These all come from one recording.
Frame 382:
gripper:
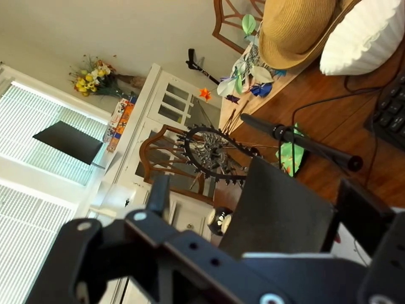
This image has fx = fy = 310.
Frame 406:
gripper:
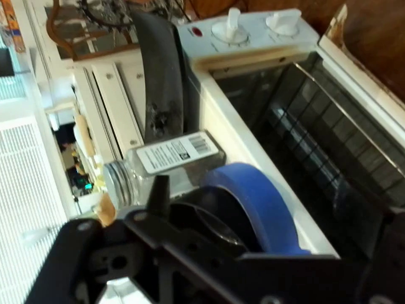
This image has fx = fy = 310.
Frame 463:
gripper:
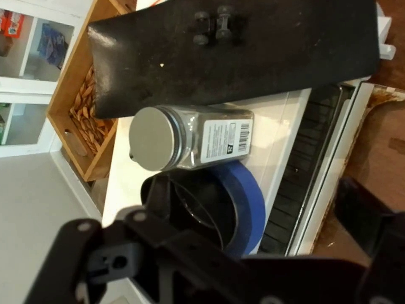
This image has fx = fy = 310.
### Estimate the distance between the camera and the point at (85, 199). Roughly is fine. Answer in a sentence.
The camera sees the point at (85, 199) at a depth of 2.2 m.

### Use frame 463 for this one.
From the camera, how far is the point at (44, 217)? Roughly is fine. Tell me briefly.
The point at (44, 217) sits 1.9 m from the camera.

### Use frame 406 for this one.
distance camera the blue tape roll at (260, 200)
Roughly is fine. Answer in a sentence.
From where the picture was taken, the blue tape roll at (260, 200) is about 0.2 m away.

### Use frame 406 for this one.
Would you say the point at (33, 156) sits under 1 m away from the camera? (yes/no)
No

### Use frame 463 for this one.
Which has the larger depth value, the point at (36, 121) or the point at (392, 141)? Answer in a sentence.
Of the point at (36, 121) and the point at (392, 141), the more distant from the viewpoint is the point at (36, 121).

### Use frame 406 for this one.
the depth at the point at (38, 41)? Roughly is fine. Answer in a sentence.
Relative to the camera, the point at (38, 41) sits at a depth of 1.8 m.

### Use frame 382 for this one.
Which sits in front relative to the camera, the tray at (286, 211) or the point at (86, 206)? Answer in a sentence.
Of the tray at (286, 211) and the point at (86, 206), the shallower in depth is the tray at (286, 211).

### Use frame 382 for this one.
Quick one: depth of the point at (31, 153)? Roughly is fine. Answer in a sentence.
The image puts the point at (31, 153) at a depth of 2.1 m.

